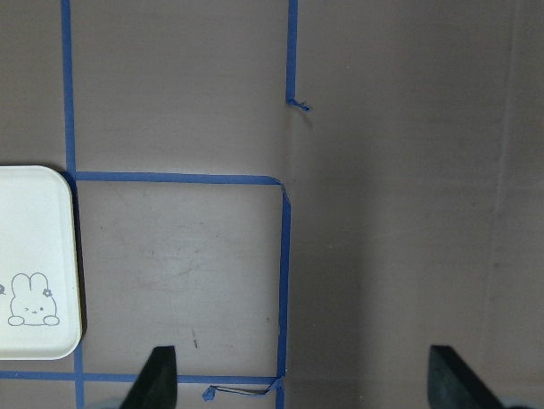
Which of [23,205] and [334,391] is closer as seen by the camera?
[23,205]

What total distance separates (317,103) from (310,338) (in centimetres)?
27.1

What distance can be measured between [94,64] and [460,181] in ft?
1.386

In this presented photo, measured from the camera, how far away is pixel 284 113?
0.454 metres

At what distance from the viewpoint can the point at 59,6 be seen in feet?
1.434

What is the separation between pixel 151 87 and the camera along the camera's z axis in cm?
44.9

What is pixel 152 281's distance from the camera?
0.479m

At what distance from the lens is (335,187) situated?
465mm

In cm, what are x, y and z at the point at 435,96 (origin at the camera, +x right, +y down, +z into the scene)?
(17.9, -11.8, 45.2)

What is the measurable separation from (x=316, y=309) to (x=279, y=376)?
3.70 inches

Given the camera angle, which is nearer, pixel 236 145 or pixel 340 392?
pixel 236 145

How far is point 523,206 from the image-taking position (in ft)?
1.543

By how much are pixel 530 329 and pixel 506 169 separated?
0.645ft

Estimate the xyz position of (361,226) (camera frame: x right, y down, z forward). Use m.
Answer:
(0.102, 0.025, 0.471)

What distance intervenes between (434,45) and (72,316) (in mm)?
508

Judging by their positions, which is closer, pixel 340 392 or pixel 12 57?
pixel 12 57

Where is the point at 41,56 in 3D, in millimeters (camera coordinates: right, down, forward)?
(-247, -158, 444)

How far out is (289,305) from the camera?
484 mm

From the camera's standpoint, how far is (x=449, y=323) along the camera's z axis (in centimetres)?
48.8

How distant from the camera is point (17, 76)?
0.446 metres

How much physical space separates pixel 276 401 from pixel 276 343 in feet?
0.244
